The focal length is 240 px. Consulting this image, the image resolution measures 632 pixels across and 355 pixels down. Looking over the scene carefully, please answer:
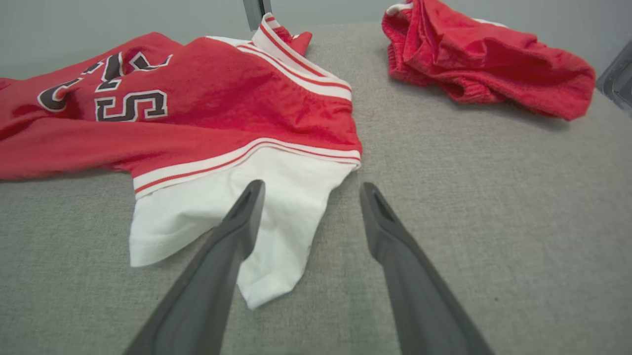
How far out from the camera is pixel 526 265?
0.132m

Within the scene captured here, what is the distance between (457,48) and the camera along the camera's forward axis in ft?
0.576

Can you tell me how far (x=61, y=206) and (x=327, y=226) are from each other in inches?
7.58

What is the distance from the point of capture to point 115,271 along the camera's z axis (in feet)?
0.464

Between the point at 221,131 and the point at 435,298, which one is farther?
the point at 221,131

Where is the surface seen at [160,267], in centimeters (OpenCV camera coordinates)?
(-9.2, 5.5, 14.2)

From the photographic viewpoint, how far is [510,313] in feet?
0.396

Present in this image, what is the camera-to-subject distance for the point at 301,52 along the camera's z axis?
0.254m

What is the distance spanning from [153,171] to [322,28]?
0.286m

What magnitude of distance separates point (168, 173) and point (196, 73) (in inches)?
2.98

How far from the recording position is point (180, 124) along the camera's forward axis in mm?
184

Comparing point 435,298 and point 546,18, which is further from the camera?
point 546,18

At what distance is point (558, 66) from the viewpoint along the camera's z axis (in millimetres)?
164

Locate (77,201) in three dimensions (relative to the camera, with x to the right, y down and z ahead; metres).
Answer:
(-0.172, 0.019, 0.169)

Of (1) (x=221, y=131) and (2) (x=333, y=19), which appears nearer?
(1) (x=221, y=131)

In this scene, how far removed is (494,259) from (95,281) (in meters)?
0.235

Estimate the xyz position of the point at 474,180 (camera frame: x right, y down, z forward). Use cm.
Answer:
(10.9, 0.3, 16.3)

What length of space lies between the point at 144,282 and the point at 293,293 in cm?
8.7

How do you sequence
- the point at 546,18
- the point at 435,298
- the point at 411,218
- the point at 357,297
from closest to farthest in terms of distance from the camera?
the point at 435,298 → the point at 357,297 → the point at 411,218 → the point at 546,18

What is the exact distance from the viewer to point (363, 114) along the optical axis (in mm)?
203

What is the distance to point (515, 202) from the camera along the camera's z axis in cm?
15.3

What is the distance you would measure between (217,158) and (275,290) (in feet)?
0.322

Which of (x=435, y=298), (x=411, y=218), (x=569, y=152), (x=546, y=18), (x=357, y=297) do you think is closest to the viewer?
(x=435, y=298)
